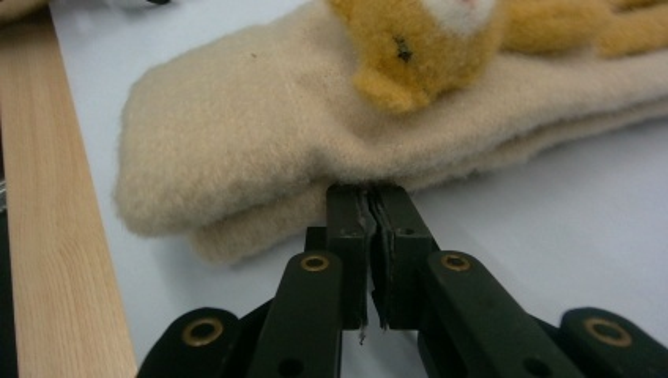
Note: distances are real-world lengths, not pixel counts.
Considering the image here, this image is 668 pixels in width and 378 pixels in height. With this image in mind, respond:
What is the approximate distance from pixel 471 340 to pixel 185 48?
7.84 inches

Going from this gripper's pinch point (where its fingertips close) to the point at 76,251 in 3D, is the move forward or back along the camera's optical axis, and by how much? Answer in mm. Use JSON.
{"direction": "forward", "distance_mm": 35}

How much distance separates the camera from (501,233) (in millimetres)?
102

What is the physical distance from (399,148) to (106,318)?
0.127 m

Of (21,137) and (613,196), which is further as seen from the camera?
(21,137)

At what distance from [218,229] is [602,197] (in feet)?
0.422

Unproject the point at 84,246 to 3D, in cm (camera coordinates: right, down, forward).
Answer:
(-10.8, 2.5, 14.8)

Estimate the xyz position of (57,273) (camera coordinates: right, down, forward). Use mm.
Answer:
(-117, 36, 144)

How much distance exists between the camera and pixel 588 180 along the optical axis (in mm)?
122

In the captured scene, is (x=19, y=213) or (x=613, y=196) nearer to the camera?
(x=613, y=196)

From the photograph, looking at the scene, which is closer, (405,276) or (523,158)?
(405,276)

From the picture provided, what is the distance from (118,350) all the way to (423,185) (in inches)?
4.83

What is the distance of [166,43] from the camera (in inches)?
7.59

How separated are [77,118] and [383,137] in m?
0.167

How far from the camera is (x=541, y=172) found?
0.346 feet

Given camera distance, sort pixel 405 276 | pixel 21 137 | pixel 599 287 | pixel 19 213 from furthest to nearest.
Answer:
pixel 21 137 > pixel 19 213 > pixel 599 287 > pixel 405 276

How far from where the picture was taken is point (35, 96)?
20.6 cm

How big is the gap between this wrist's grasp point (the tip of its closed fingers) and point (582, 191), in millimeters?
80

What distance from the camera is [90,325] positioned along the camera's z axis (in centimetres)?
13.0

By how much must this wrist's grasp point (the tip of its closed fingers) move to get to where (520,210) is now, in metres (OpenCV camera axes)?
(0.057, 0.001, 0.007)

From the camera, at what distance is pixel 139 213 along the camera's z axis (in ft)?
0.273

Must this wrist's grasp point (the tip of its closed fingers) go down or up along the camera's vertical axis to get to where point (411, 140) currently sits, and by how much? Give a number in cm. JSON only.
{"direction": "up", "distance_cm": 1.9}

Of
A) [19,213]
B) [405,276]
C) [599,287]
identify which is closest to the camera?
[405,276]

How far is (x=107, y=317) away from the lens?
130 mm

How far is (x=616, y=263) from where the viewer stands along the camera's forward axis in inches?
4.24

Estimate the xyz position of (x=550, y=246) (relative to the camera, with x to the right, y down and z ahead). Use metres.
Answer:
(0.072, 0.019, 0.113)

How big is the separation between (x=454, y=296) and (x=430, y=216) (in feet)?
0.137
